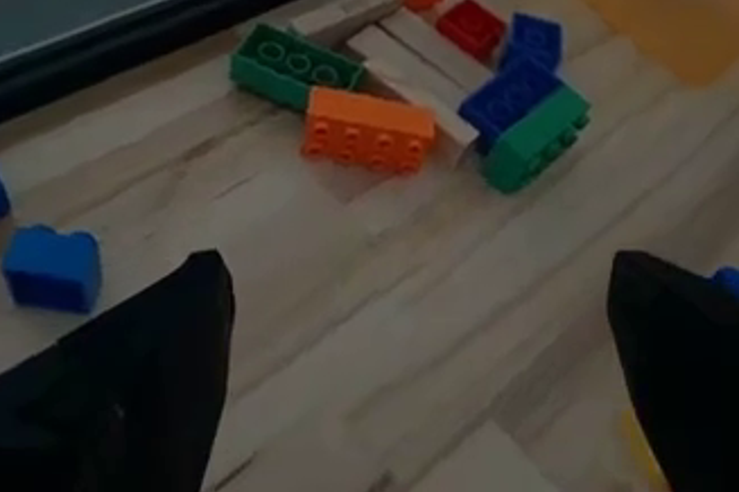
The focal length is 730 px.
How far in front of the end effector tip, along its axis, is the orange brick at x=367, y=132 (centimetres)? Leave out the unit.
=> 25.1
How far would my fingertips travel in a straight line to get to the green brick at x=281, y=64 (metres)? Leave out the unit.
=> 0.294
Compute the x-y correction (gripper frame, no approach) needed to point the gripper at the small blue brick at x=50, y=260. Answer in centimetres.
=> 13.3 left, then 7.7 down
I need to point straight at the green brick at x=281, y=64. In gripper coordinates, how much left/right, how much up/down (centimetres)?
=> 5.5 left, then 2.7 down
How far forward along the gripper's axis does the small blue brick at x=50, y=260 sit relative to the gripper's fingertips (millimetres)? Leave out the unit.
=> 158
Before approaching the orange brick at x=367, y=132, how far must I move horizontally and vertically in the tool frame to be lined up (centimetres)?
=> 1.0 left, then 5.3 down
